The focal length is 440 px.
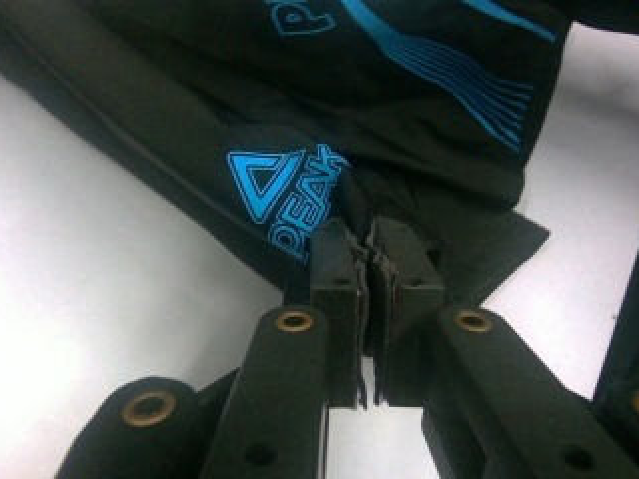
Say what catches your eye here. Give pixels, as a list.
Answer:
- blue logo (288, 196)

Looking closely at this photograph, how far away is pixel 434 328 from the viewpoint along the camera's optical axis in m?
0.073

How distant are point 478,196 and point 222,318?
14.0 cm

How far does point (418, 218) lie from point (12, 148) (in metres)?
0.216

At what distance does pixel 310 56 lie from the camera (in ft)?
0.885

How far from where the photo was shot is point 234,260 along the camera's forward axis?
8.13 inches

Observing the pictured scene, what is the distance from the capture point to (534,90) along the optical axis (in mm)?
267

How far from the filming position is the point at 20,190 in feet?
0.709

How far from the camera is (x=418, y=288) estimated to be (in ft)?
0.256

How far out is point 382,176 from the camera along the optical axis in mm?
227

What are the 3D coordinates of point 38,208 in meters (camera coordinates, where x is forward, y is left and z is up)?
(0.212, 0.138, 0.015)

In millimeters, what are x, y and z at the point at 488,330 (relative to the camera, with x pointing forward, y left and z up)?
(71, -28, -15)

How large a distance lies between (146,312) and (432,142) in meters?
0.163

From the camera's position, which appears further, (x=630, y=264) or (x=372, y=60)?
(x=372, y=60)

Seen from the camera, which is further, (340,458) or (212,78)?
(212,78)

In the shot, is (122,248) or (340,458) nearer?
(340,458)

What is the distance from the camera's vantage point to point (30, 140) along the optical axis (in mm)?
231

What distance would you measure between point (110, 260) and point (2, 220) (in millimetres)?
59
